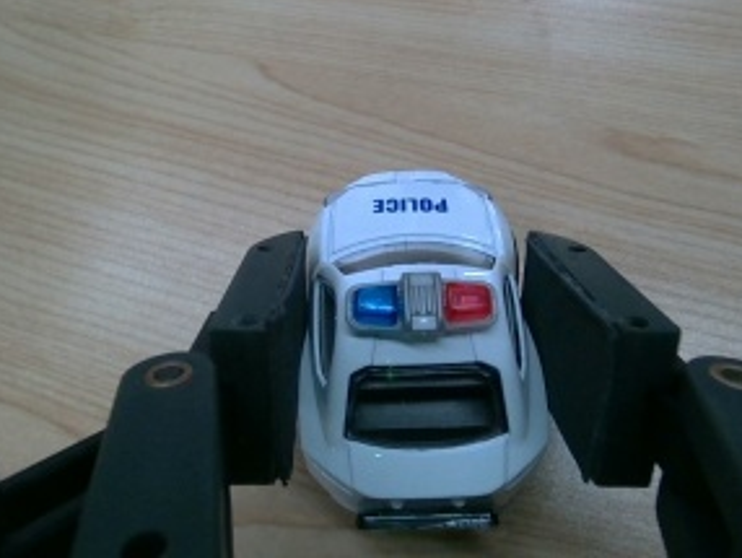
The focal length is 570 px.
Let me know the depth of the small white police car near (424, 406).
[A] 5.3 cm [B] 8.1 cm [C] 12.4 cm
B
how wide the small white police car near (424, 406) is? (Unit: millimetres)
36 mm
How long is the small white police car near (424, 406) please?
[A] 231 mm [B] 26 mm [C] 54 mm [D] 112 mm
C
